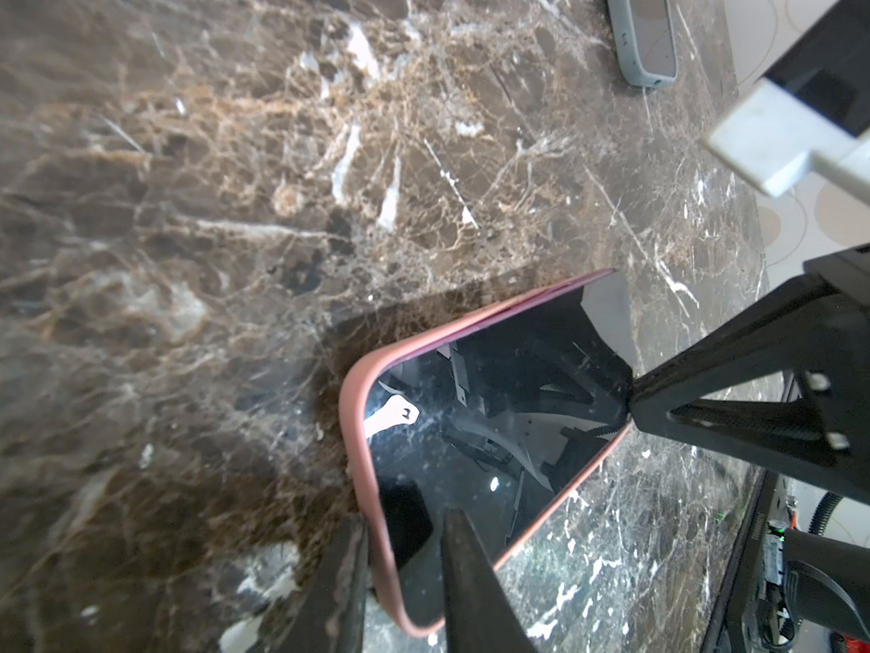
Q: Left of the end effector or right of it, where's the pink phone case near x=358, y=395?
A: Left.
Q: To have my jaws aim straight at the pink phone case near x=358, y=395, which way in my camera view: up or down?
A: Up.
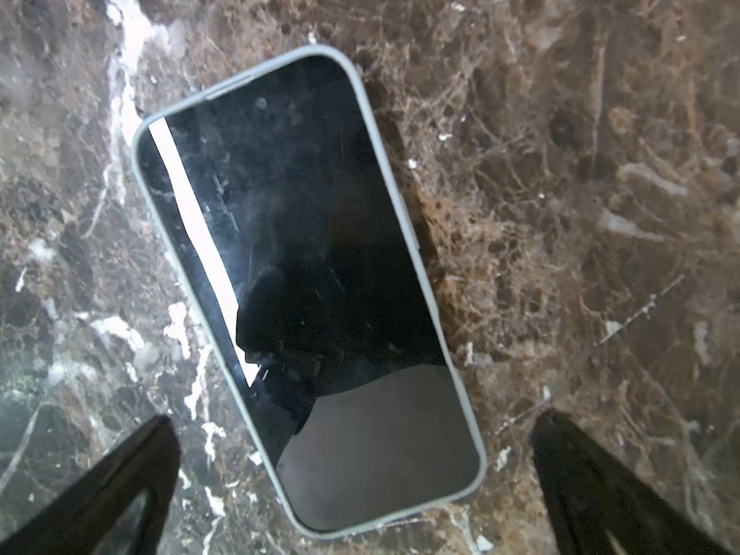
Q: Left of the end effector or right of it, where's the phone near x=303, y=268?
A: Left.
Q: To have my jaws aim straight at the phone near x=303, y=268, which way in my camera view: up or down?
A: Up.
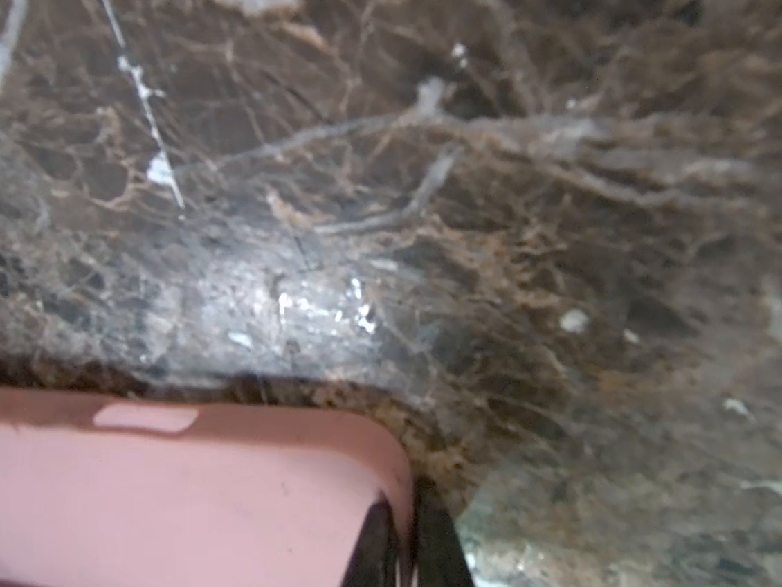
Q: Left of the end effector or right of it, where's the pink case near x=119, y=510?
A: Left.
